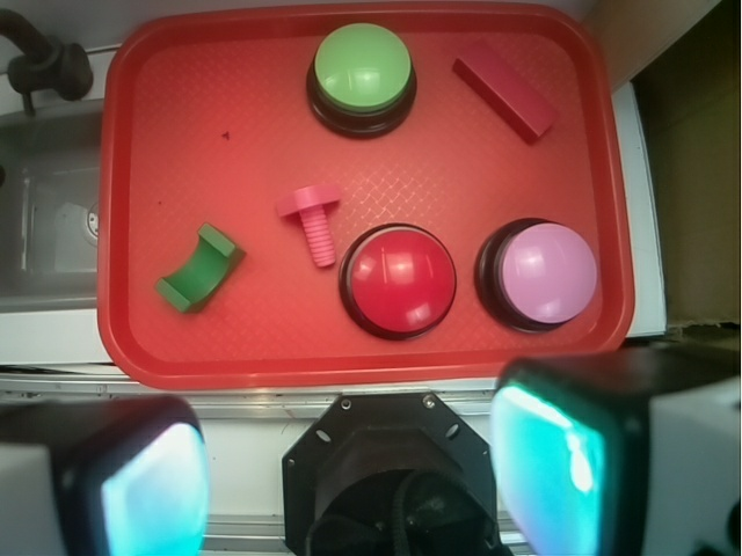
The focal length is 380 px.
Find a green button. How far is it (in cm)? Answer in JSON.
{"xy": [361, 71], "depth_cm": 28.6}
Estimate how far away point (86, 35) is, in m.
0.315
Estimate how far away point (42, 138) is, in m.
0.319
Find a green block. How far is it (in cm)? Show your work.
Location: (199, 269)
Opposite edges: (172, 304), (226, 236)
Apparent size = √((226 - 172)² + (304 - 236)²) = 87 px
Real size ≈ 6.1 cm
Distance = focal length × real size / apparent size = 380 × 6.1 / 87 = 26.6 cm
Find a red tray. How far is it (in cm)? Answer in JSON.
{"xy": [139, 349], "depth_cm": 28.9}
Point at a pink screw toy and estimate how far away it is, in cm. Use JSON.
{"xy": [313, 219], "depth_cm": 28.0}
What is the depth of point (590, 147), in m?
0.310
